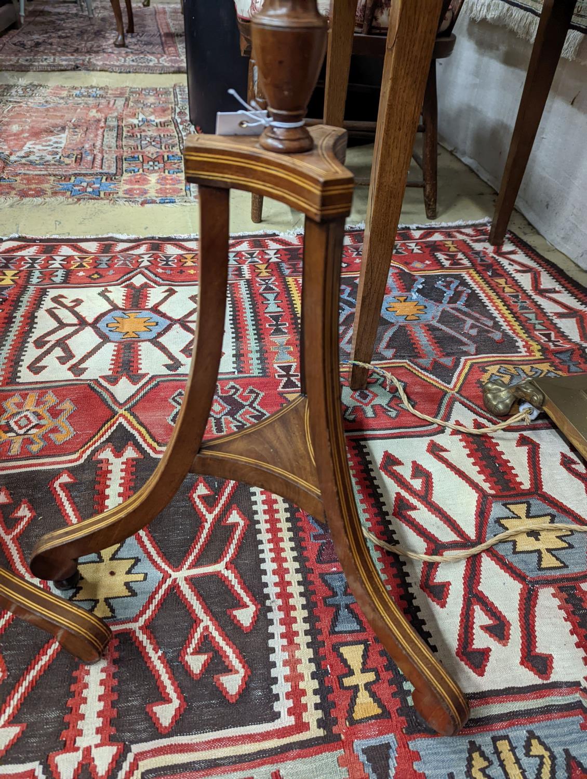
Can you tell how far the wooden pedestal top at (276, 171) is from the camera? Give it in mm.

Looks like 629 mm.

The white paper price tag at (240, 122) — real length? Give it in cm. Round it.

Probably 4 cm.

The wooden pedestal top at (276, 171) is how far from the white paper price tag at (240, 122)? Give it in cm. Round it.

About 7 cm apart.

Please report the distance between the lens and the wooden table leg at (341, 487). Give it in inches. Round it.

29 in, roughly.

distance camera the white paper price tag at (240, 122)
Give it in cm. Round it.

Looks like 67 cm.

